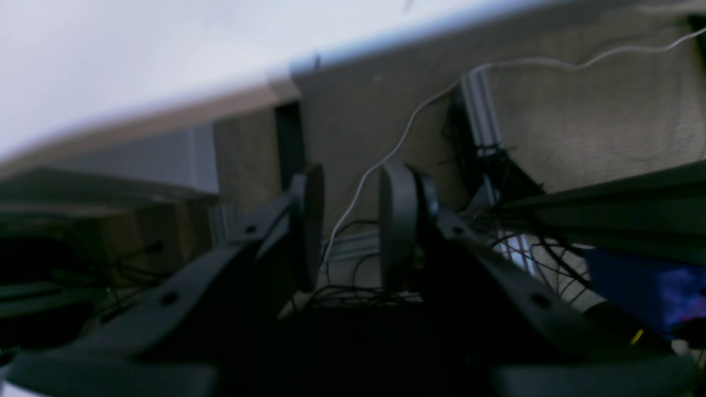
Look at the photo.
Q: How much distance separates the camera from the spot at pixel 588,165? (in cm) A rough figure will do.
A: ~77 cm
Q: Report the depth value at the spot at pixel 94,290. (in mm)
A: ~1127 mm
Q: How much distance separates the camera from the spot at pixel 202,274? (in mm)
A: ~66 mm
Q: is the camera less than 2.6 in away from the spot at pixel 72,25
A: No
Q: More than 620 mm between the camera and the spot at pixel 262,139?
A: Yes
